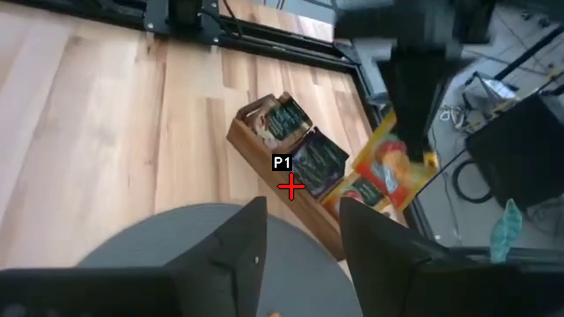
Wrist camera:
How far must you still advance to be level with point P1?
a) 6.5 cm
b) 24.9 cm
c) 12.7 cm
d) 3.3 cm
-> b
